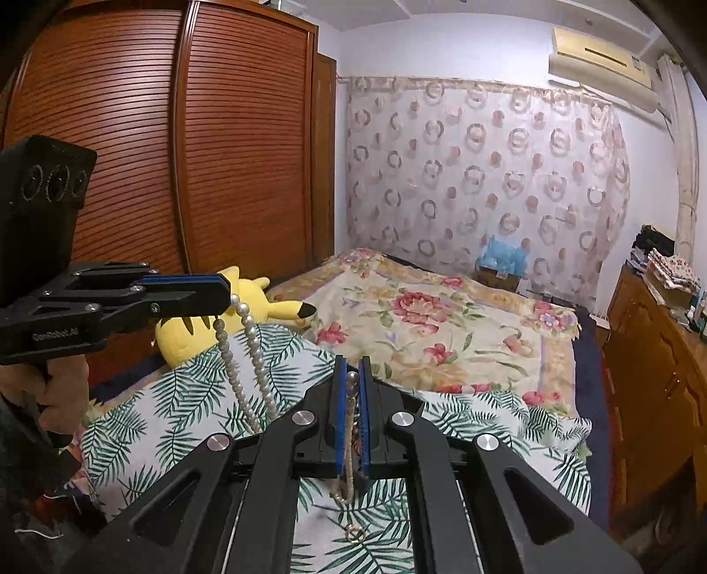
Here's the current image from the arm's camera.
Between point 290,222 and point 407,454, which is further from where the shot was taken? point 290,222
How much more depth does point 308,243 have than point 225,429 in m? roughly 1.16 metres
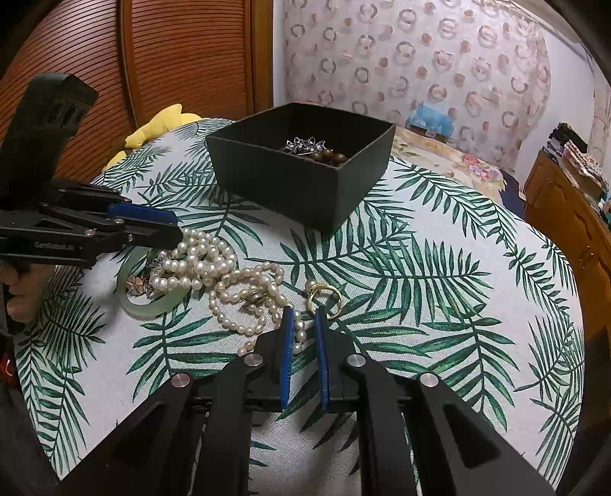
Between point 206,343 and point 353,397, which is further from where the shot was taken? point 206,343
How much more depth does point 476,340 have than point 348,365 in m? roughly 0.04 metres
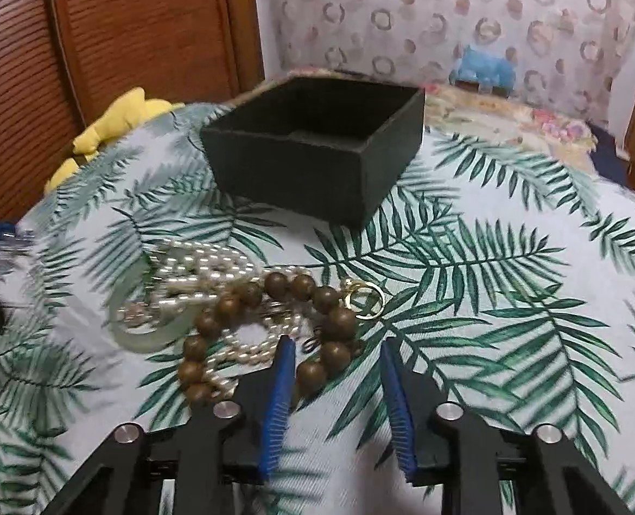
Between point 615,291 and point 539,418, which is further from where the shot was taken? point 615,291
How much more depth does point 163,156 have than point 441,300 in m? roughly 0.16 metres
